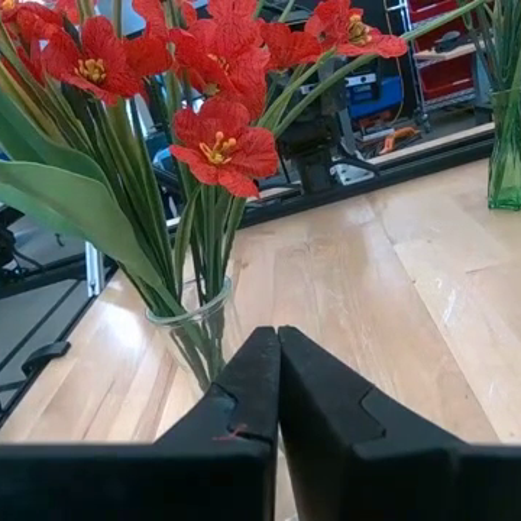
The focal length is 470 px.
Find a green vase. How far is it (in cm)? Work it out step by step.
Position in the image: (517, 185)
Edge pixels: (518, 90), (518, 209)
Span in pixels = 209 − 90 = 119 px
True span ≈ 12.4 cm
Distance from the camera = focal length × true span ÷ span in pixels = 470 × 12.4 ÷ 119 = 49.0 cm
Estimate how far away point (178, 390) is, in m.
0.415
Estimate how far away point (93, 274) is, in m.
0.730
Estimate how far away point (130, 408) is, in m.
0.414
